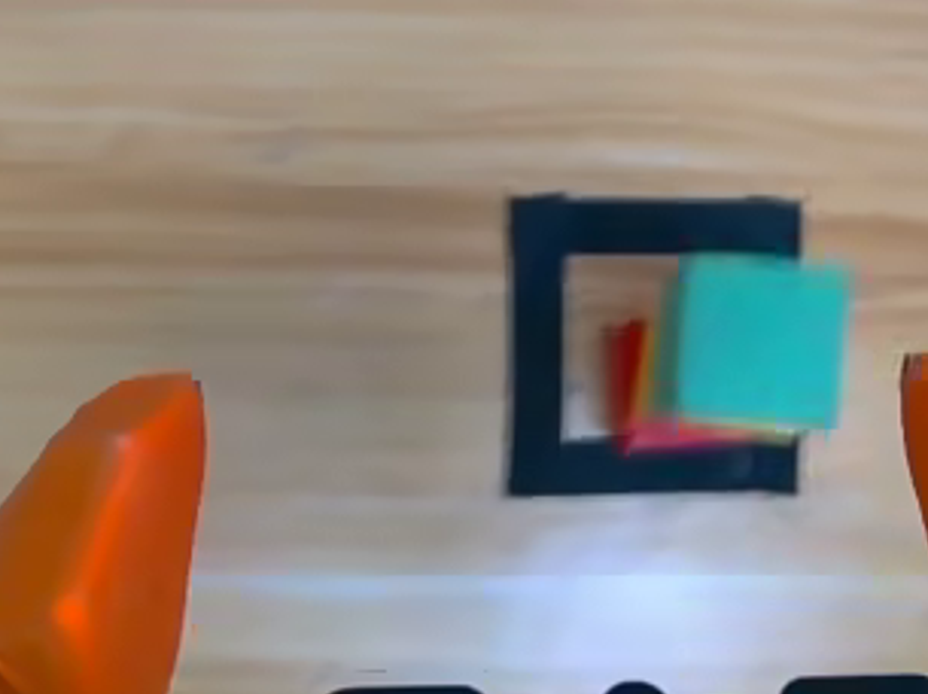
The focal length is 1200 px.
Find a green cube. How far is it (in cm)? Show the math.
Location: (750, 339)
Edges: (741, 427), (759, 258)
Apparent size = √((759 - 741)² + (427 - 258)²) = 170 px
True size ≈ 4.6 cm
Distance from the camera = focal length · true size / apparent size = 1200 · 4.6 / 170 = 32.5 cm
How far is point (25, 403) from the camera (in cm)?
40.3
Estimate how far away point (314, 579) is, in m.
0.403
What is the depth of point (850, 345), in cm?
41.0
